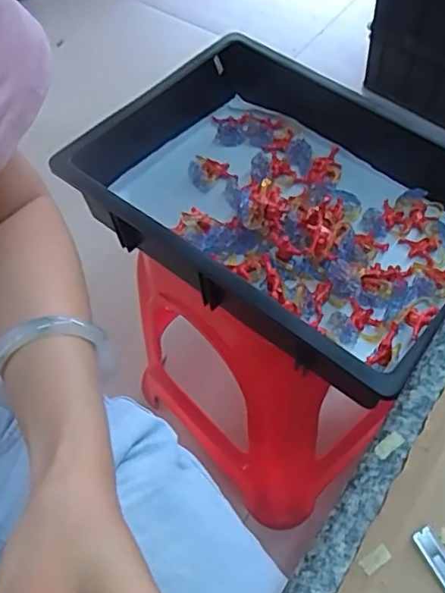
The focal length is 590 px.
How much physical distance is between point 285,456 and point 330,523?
0.562 meters

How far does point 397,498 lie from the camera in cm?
28.8

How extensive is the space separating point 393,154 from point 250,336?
0.929ft

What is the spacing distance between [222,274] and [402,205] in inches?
10.77

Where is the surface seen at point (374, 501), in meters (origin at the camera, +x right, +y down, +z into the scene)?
(0.080, 0.107, 0.298)

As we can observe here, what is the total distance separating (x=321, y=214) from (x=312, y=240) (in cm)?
3.6

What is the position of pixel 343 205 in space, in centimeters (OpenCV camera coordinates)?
(15.0, -11.0, 71.3)

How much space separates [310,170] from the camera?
75.7 centimetres

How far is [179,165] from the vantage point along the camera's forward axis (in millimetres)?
770

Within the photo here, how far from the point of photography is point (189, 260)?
23.63 inches

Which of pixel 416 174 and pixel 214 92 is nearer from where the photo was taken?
pixel 416 174

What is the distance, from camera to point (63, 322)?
32.3 centimetres

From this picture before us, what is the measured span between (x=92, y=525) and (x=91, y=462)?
3.6 cm

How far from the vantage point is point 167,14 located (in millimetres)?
2085

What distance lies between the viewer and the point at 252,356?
28.45 inches

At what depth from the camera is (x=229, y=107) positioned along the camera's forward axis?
33.15 inches

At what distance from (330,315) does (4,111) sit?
1.299 ft

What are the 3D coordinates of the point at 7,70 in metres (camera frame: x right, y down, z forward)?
(-0.108, -0.115, 0.321)

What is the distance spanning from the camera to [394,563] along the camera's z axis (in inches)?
10.70
